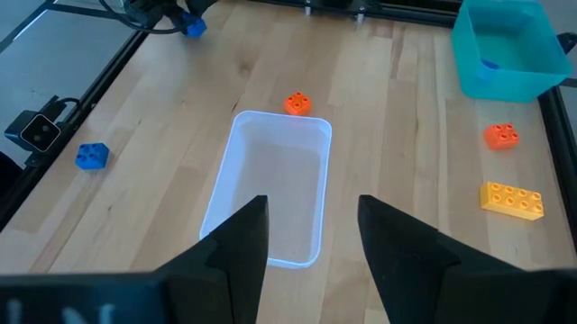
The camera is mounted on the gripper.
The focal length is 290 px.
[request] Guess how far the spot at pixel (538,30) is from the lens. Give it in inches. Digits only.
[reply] 19.2
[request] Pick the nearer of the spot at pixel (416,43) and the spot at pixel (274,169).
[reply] spot at pixel (274,169)
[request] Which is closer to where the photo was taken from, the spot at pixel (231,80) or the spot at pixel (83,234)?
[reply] spot at pixel (83,234)
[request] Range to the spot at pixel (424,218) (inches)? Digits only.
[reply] 15.1
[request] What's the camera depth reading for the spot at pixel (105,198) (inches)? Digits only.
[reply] 15.8
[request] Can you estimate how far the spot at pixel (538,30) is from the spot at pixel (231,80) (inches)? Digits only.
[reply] 20.7
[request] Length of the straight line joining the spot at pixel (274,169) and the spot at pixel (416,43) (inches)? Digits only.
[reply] 14.7
